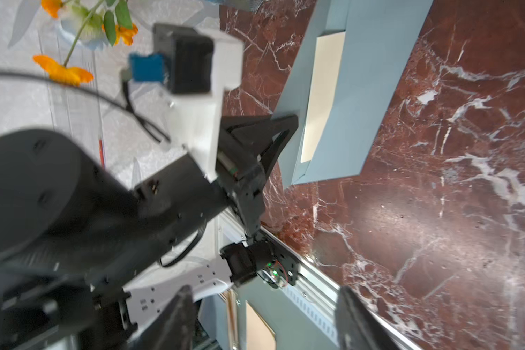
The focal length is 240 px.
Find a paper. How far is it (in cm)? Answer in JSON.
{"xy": [330, 43], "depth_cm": 19.5}
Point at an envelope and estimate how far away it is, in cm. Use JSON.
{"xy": [376, 8], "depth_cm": 20.7}
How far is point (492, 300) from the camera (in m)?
0.280
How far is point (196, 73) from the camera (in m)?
0.134
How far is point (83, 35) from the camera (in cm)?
40.3
